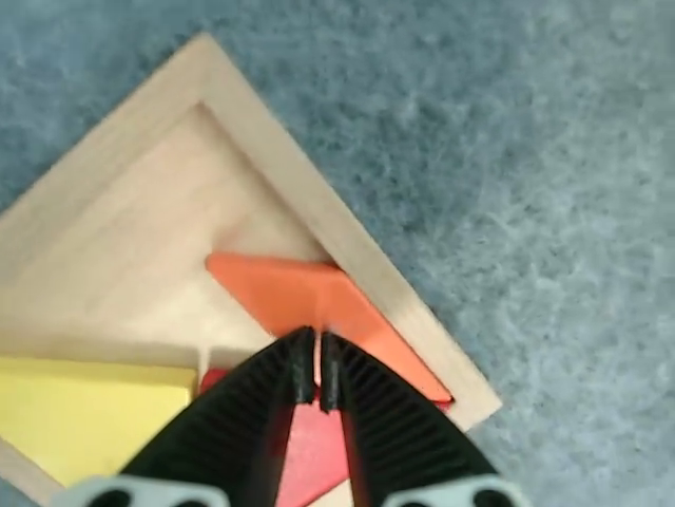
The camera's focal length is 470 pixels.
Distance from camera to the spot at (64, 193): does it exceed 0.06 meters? yes
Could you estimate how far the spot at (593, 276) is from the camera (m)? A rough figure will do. 0.13
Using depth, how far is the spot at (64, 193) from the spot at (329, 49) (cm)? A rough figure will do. 7
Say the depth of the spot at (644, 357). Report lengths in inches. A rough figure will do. 6
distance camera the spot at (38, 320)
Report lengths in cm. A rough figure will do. 12
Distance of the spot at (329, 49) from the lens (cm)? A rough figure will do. 11
